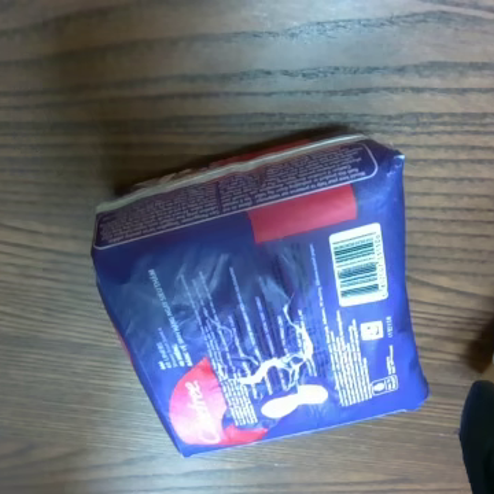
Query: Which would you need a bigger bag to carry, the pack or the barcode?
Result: The pack
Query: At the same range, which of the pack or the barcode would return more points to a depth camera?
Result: The pack
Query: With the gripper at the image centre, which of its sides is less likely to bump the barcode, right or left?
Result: Left
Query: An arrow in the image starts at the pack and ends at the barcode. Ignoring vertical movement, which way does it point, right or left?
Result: Right
